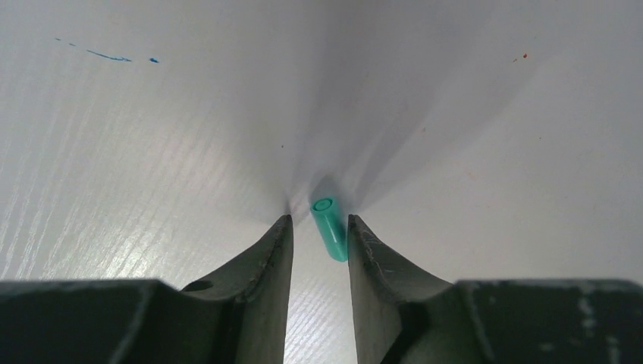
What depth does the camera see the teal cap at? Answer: 5.8 inches
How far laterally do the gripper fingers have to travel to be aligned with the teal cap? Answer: right by 0.1 inches
